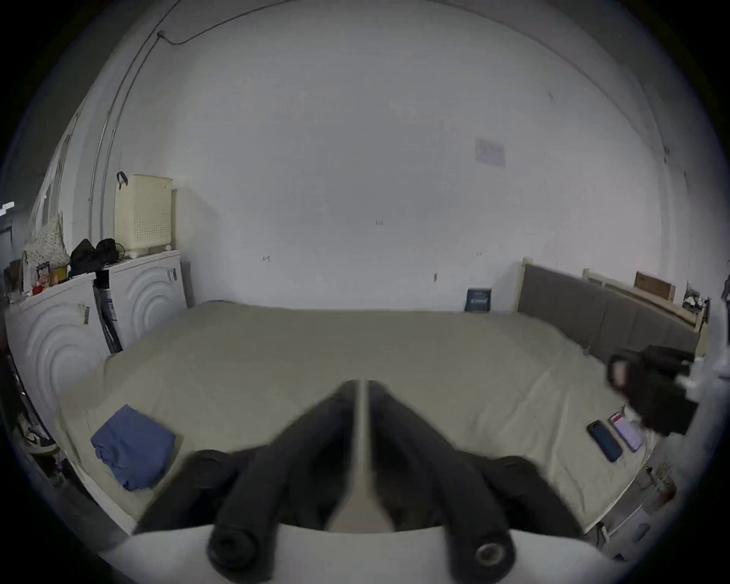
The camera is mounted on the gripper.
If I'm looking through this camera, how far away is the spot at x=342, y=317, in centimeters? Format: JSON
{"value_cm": 106.0}
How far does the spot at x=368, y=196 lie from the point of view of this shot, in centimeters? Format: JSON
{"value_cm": 107.2}
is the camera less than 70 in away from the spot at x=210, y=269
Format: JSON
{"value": true}
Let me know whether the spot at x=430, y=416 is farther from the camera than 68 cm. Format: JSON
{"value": false}
